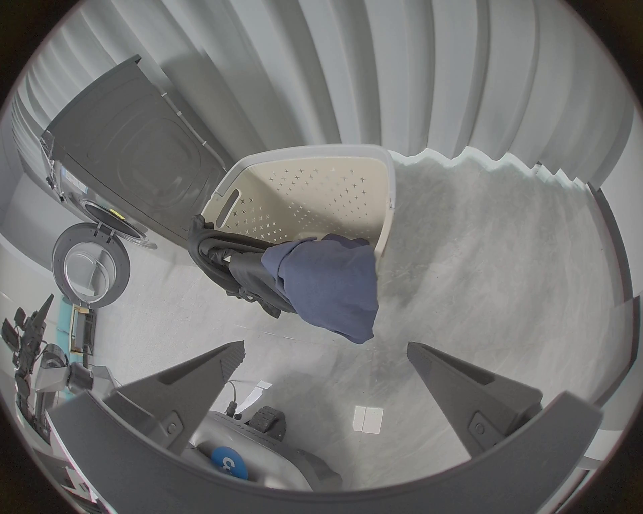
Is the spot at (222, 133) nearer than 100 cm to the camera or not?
yes

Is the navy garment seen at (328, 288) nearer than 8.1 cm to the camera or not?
no

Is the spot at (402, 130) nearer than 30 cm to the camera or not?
no

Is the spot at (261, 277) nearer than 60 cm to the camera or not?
yes

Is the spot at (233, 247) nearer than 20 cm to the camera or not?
no

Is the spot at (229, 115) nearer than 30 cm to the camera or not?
no

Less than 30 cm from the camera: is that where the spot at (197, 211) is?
no

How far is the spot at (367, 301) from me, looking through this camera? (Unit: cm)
around 19.0 cm

